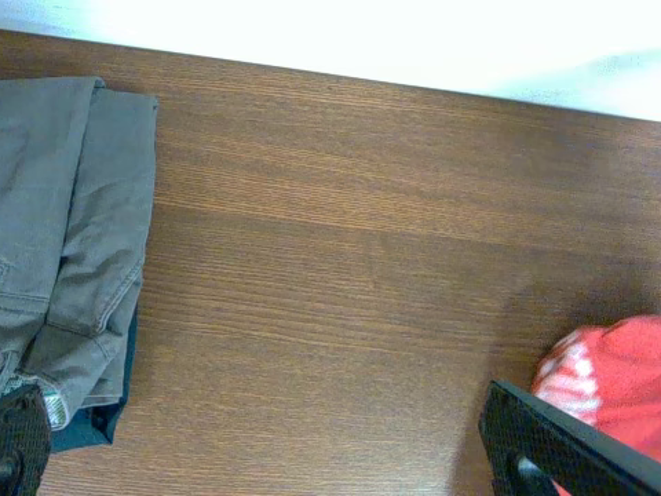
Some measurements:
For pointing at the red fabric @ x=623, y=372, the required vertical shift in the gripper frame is down.
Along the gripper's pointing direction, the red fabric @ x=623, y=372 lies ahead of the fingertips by 189 mm.
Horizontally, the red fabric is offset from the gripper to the right.
